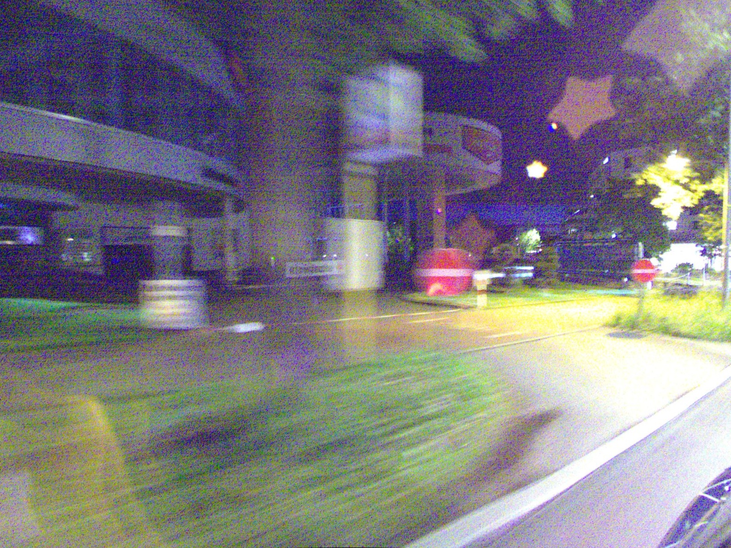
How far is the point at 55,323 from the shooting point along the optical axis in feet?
24.5

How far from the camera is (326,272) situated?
31.1 metres

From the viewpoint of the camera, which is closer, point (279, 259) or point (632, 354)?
point (279, 259)

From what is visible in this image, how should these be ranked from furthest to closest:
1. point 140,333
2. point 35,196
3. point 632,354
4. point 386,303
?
1. point 35,196
2. point 386,303
3. point 632,354
4. point 140,333

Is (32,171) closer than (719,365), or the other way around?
(719,365)

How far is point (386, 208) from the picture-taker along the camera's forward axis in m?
74.5

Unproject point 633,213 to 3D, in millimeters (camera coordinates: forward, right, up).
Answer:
(66940, 38715, 8437)

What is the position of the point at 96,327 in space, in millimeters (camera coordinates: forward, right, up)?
(7484, -4541, -862)

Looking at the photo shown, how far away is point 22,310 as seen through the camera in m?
8.48

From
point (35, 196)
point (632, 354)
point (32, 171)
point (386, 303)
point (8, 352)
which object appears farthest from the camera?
point (35, 196)

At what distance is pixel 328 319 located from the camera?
1010 cm

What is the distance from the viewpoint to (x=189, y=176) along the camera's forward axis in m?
19.6

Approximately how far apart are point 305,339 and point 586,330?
6.36m

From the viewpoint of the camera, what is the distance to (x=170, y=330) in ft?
26.0

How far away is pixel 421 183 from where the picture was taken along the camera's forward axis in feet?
189

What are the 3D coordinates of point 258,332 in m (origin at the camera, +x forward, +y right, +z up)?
(8.35, -1.98, -1.04)

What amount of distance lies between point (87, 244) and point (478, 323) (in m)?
32.5

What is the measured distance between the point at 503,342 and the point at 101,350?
6.48m

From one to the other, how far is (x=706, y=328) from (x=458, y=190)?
56.7m

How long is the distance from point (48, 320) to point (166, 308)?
1.93 m

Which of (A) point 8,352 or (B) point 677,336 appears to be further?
(B) point 677,336

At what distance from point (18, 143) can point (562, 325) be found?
16044mm

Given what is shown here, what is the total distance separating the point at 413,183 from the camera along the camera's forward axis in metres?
57.6
